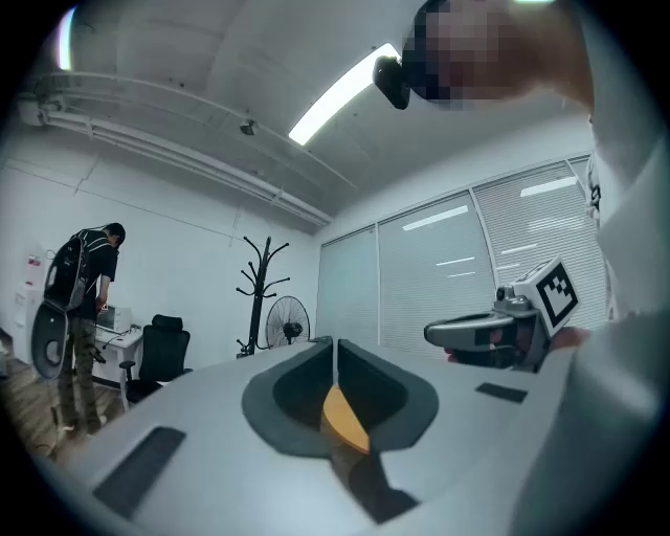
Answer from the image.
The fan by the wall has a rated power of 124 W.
what is distance of pixel (414, 276) to the camera
Tell me briefly.
=> It's about 1.44 metres away.
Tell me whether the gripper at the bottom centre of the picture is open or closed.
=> The gripper is closed, with its jaws almost touching.
Let me know the depth of pixel (381, 149). Tell me briefly.
=> The depth is 2.16 metres.
I wonder if pixel (376, 307) is further away from the camera than the stand seen at (258, 293). True or false?
=> true
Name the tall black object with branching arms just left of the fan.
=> a coat rack
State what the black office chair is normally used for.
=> sitting on
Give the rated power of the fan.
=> 124 W
